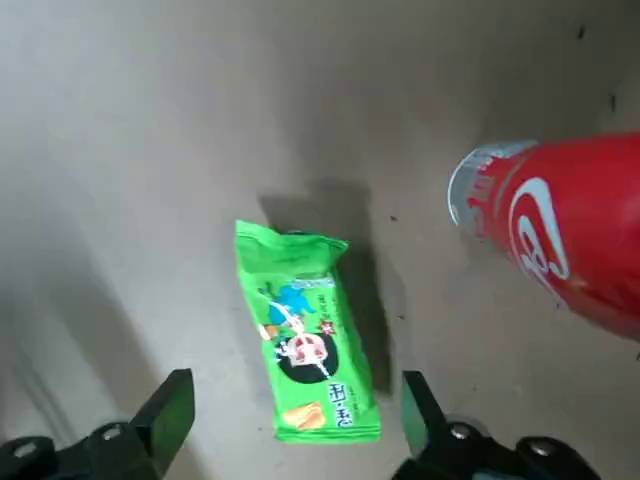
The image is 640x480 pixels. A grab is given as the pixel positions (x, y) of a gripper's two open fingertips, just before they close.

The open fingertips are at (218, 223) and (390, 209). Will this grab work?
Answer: No

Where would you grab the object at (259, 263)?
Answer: [[252, 331], [378, 318]]

